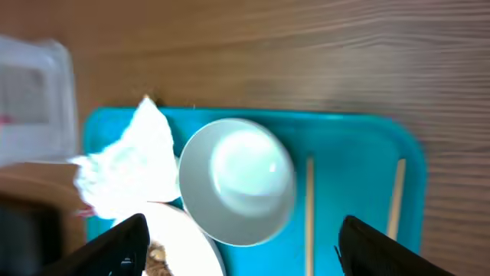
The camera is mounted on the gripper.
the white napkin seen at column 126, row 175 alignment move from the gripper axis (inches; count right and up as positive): -6, -4
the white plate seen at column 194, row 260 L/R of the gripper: left
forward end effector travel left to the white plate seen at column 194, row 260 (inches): 6
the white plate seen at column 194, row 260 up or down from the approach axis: down
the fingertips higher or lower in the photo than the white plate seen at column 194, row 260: higher
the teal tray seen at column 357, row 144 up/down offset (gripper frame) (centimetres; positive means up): -3
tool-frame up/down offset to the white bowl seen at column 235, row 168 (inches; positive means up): -3
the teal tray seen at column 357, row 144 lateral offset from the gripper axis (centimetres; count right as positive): 11
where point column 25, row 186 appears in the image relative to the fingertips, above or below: above
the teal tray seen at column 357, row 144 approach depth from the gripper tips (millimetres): 134
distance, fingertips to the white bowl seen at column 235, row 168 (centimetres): 18
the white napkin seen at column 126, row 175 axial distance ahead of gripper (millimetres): 199
